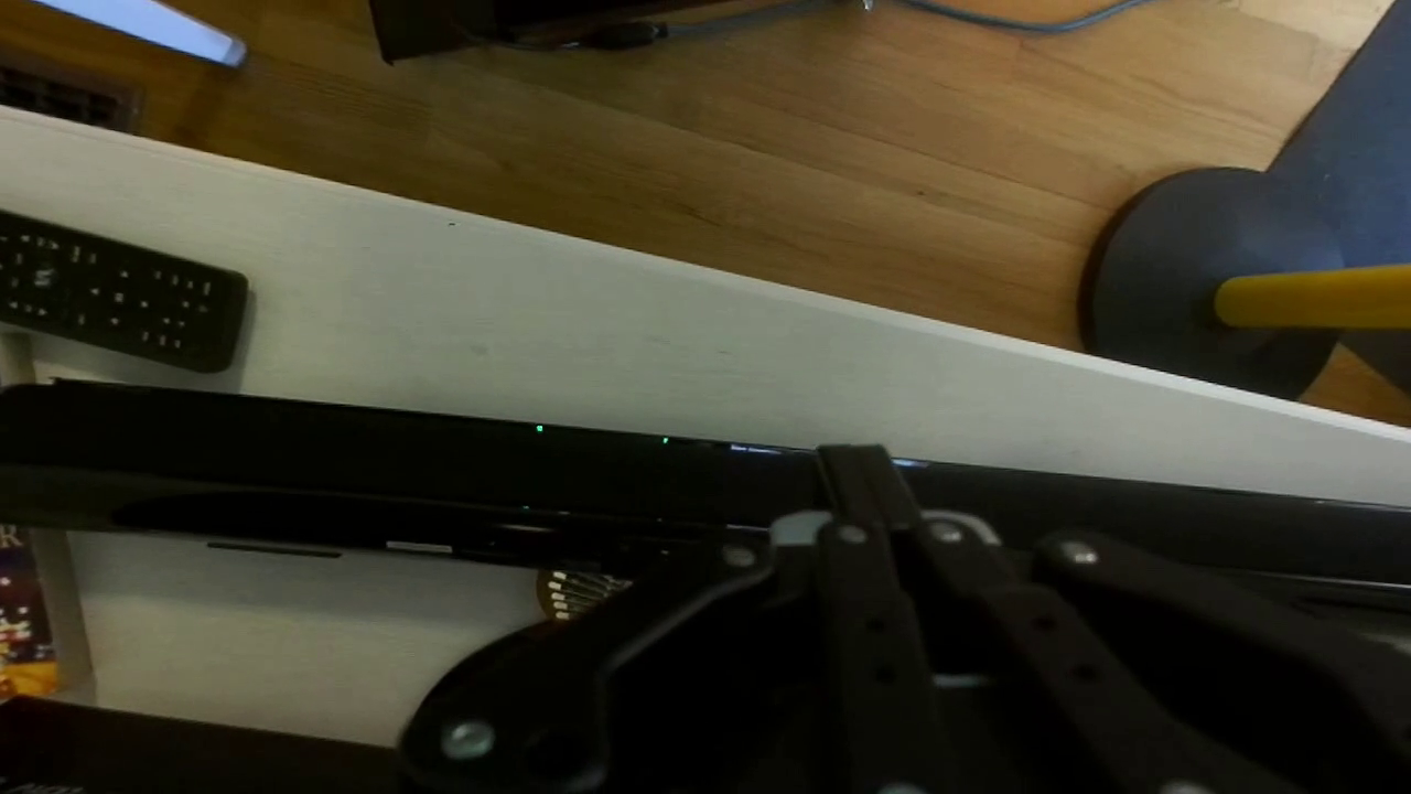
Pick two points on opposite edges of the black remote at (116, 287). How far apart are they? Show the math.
True size ≈ 5.5 cm
Edges: (101, 347), (128, 243)
Size in pixels = √((128 − 101)² + (347 − 243)²) = 107 px
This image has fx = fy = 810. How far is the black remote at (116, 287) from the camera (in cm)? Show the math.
Depth = focal length × true size ÷ size in pixels = 810 × 5.5 ÷ 107 = 41.6 cm
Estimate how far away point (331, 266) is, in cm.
43.7
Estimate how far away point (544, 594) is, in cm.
43.7
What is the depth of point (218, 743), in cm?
41.2
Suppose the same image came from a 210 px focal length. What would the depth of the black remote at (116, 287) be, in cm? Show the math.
Depth = focal length × true size ÷ size in pixels = 210 × 5.5 ÷ 107 = 10.8 cm
